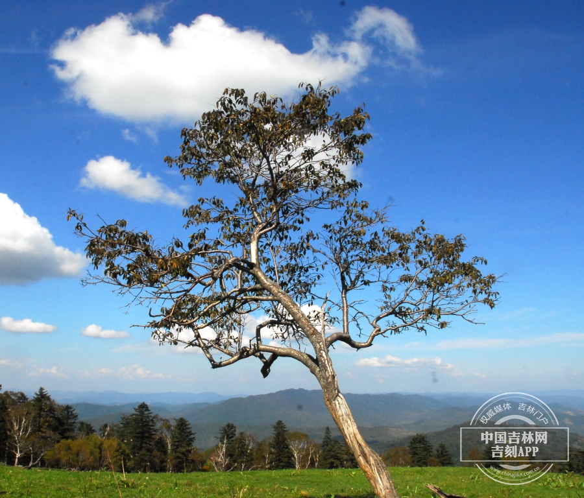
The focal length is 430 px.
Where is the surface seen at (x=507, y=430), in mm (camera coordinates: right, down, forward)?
(8421, 7100, 16922)

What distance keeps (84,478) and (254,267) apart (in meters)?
8.55

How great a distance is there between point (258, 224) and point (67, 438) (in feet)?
190

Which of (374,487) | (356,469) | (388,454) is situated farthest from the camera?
(388,454)

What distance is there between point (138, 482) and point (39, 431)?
48462 millimetres

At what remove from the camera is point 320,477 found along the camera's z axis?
17656 millimetres

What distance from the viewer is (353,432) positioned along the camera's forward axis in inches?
336

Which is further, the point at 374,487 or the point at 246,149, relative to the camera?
the point at 246,149

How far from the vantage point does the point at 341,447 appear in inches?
2569

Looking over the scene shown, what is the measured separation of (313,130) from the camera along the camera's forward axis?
37.7 ft

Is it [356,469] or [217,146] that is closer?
[217,146]

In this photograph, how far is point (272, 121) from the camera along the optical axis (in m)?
10.9

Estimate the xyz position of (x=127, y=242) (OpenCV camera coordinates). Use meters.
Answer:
(-3.99, -0.15, 10.49)

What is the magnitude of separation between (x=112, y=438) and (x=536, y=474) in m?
56.7

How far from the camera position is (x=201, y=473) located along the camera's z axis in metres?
18.9

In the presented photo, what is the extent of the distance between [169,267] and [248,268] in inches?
78.7

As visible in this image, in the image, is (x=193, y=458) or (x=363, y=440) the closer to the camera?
(x=363, y=440)

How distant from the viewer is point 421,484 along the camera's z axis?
1546 cm

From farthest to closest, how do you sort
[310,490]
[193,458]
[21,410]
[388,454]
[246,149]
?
1. [388,454]
2. [193,458]
3. [21,410]
4. [310,490]
5. [246,149]

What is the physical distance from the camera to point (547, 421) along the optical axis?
10.8 metres

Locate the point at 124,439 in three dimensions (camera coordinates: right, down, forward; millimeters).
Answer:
(-21719, 24840, 56188)

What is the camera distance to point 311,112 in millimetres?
11281

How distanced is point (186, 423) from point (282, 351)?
55.7 metres
